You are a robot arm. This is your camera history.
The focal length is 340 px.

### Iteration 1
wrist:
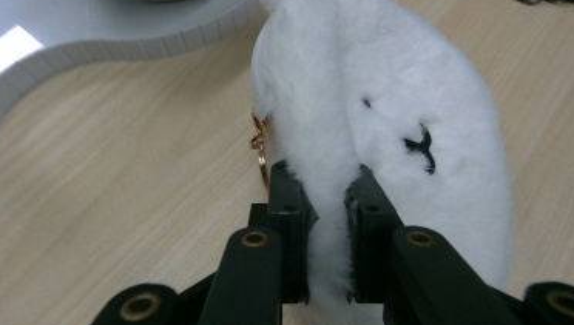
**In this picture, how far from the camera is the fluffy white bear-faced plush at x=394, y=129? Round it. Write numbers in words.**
Twelve centimetres

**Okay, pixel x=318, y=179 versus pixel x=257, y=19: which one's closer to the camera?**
Pixel x=318, y=179

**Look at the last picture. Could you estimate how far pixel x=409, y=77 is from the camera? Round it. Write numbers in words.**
Thirteen centimetres

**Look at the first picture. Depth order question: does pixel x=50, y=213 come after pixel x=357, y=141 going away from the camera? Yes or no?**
Yes


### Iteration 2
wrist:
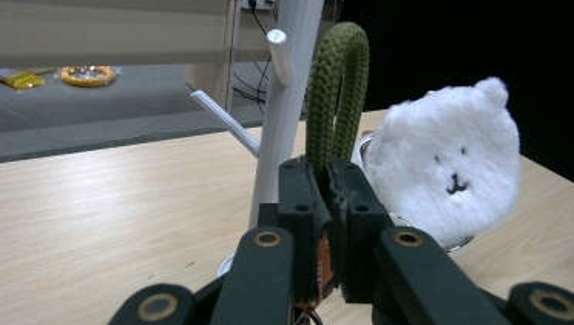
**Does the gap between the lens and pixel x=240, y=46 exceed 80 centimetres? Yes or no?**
Yes

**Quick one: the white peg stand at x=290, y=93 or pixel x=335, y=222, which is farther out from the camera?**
The white peg stand at x=290, y=93

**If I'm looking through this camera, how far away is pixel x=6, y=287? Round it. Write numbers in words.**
Twenty-five centimetres

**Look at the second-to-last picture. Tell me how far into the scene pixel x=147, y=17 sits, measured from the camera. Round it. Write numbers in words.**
Eighteen centimetres

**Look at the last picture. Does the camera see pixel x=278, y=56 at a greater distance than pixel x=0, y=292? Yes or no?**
No

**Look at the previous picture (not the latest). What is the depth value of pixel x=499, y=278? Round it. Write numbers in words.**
Eleven centimetres

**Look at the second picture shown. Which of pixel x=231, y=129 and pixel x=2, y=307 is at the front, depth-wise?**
Pixel x=231, y=129

